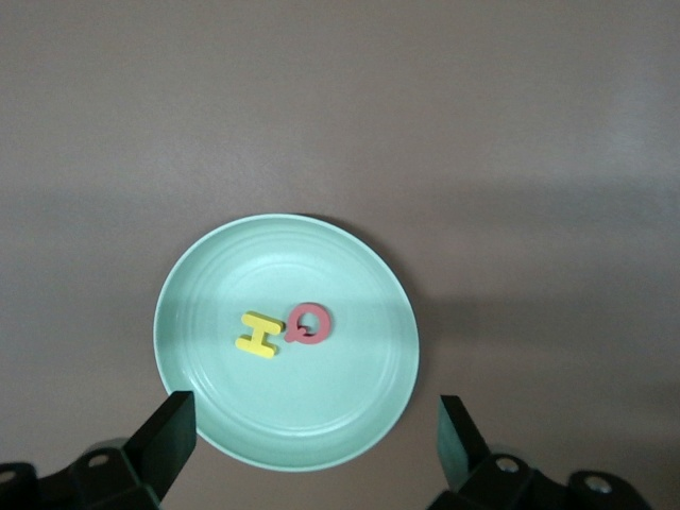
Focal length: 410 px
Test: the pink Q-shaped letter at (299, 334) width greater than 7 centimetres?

no

